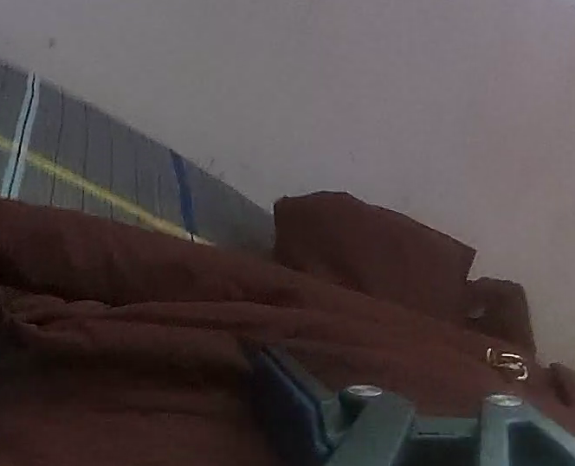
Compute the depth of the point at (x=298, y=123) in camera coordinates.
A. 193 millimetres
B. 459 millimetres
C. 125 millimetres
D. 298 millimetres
B
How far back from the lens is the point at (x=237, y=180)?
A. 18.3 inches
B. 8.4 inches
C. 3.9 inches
A
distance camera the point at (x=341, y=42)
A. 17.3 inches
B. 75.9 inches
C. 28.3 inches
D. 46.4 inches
A
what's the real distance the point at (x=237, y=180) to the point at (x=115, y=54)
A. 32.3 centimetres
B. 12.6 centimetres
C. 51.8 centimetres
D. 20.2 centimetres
B
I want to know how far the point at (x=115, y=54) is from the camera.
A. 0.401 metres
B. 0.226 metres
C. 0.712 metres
A
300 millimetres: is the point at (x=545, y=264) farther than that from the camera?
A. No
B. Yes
B
